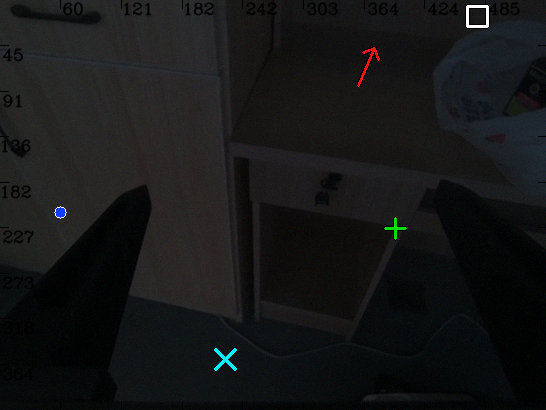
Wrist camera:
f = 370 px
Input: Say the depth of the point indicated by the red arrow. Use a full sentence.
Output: The z-distance from the camera to the point indicated by the red arrow is 768 millimetres.
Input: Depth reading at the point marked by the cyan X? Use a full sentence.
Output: The estimated depth of the point marked by the cyan X from the camera is 979 millimetres.
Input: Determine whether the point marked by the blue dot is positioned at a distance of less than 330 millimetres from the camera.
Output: No.
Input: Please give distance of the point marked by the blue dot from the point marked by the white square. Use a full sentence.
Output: Measured in 3D, the distance from the point marked by the blue dot to the point marked by the white square is 943 millimetres.
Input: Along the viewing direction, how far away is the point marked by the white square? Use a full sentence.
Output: The point marked by the white square sits 769 millimetres from the camera.
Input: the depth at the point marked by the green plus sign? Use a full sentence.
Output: Measured from the camera, the point marked by the green plus sign is 670 millimetres away.
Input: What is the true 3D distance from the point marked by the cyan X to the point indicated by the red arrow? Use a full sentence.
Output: Measured point to point, the point marked by the cyan X and the point indicated by the red arrow are 821 millimetres apart.
